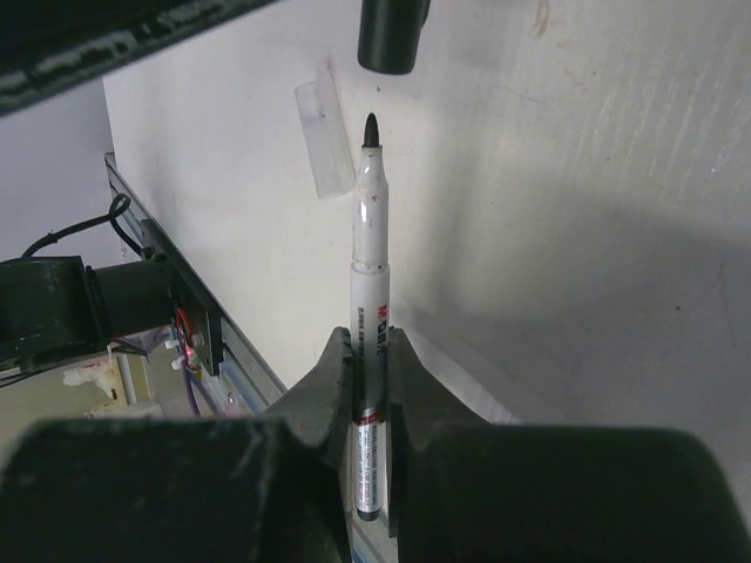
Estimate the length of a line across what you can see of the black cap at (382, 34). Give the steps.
Physical span: about 1.1 cm
Endpoints: (359, 32), (419, 38)
Span in pixels = sqrt((419 - 359)^2 + (38 - 32)^2) = 60 px
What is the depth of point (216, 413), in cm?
41.5
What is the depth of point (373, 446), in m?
0.126
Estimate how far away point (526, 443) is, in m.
0.033
